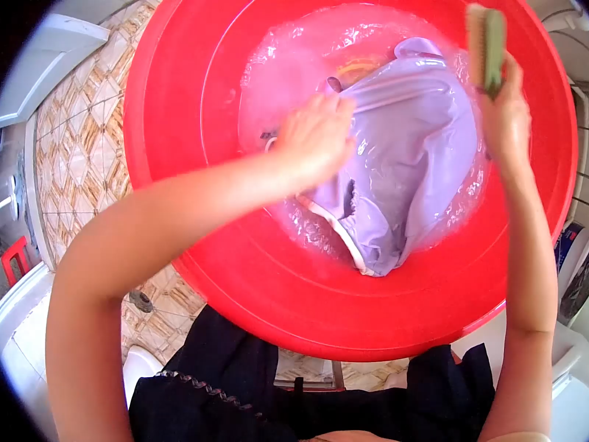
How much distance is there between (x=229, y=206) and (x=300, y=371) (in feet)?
2.121

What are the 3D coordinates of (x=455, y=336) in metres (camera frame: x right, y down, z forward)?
(0.252, 0.185, 0.258)

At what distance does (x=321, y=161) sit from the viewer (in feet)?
0.708

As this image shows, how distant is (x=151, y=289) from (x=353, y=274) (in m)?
0.555

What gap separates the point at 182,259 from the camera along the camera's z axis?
22.7cm

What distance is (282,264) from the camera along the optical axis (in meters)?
0.334

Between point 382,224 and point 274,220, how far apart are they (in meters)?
0.183

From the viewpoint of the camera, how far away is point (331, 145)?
0.217 meters

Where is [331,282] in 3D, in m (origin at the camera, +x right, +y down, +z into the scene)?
(0.058, 0.099, 0.350)

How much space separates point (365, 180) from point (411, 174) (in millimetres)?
89

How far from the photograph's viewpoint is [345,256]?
1.333ft

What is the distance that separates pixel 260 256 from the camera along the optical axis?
316 millimetres

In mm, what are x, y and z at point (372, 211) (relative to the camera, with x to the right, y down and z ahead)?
(127, -17, 356)

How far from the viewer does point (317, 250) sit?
401mm

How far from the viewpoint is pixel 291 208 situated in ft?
1.252

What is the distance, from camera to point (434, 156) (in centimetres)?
32.2
